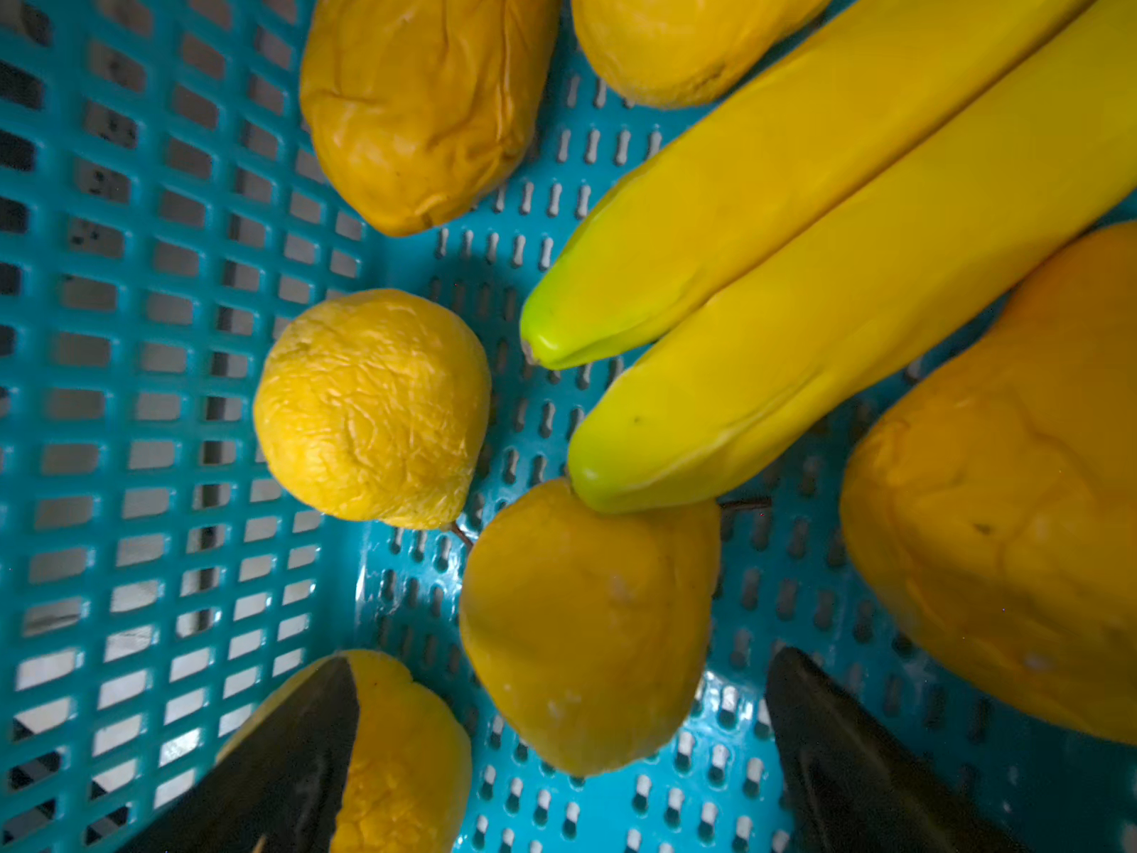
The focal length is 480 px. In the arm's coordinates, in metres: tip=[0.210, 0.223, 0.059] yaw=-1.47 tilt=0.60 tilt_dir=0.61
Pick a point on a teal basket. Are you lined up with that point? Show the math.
Teal basket: pixel (128, 223)
Going straight down, the gripper lands at: (556, 678)
Gap right in the image ≈ -0.085 m
Gap up in the image ≈ 0.086 m
Image right, in the arm's axes = (cos(yaw), sin(yaw)) = (cos(-1.47), sin(-1.47)) = (0.101, -0.995)
Image up, in the arm's axes = (-sin(yaw), cos(yaw)) = (0.995, 0.101)
Move = gap right · image right + gap up · image up = -0.085 · (0.101, -0.995) + 0.086 · (0.995, 0.101) = (0.077, 0.093) m
Goal = tip + move = (0.210, 0.223) + (0.077, 0.093) = (0.287, 0.316) m
Distance to move = √(0.077² + 0.093²) = 0.121 m
Lined up (within 0.02 m)? 0.121 ≥ 0.02, so no
